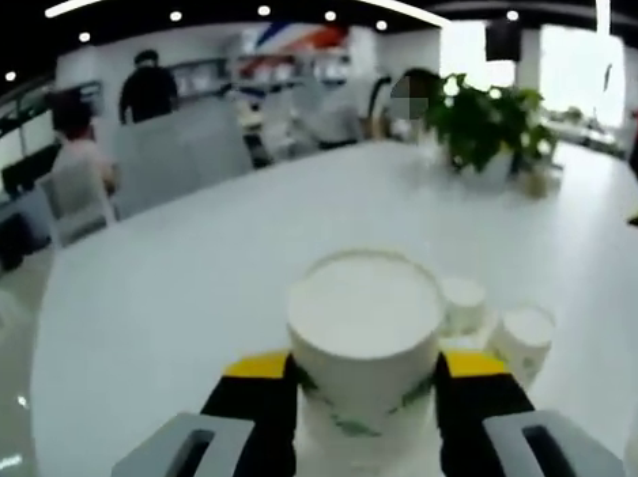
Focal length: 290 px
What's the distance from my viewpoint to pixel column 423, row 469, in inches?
6.7 inches

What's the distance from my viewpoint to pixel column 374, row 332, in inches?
3.1 inches

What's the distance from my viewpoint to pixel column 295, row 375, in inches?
3.9 inches

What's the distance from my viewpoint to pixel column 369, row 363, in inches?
2.9 inches

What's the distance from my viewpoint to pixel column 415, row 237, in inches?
19.3 inches

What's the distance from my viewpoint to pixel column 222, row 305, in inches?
15.1 inches

